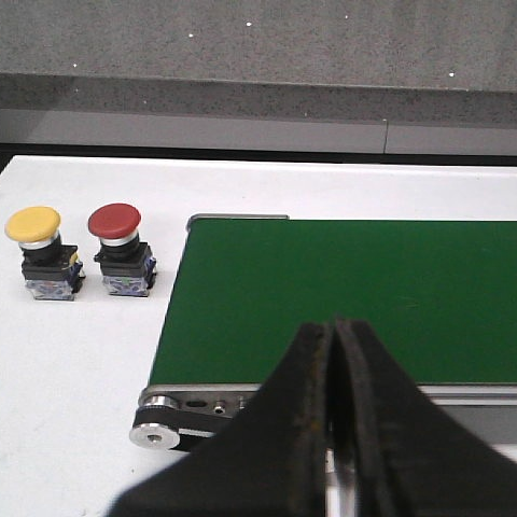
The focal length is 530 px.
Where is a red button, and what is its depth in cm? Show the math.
Pixel: (114, 221)
Endpoints: (88, 221), (139, 221)
Size in the image = 139 - 88 = 51 px
True size: about 3.7 cm
Depth = focal length * true size / size in the image = 530 * 3.7 / 51 = 38.5 cm
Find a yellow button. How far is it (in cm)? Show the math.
Pixel: (35, 223)
Endpoints: (7, 224), (58, 224)
Size in the image = 58 - 7 = 51 px
True size: about 3.7 cm
Depth = focal length * true size / size in the image = 530 * 3.7 / 51 = 38.5 cm
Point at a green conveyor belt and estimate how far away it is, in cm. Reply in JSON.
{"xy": [471, 302], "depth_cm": 36.4}
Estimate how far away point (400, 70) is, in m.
0.563
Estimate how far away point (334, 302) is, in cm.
36.0
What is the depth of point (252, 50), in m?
0.591
